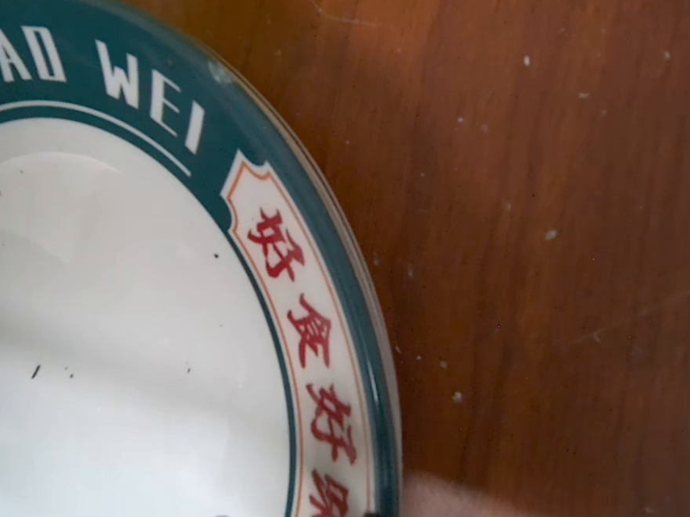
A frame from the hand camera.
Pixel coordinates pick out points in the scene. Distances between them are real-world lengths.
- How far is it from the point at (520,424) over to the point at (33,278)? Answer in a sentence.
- The distance is about 0.132 m.
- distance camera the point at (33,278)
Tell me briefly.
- About 0.139 m.
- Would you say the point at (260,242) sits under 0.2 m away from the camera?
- yep
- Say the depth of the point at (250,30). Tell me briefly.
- 0.136 m, roughly.
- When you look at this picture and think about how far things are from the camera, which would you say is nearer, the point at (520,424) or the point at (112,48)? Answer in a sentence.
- It looks like the point at (112,48) is nearer.
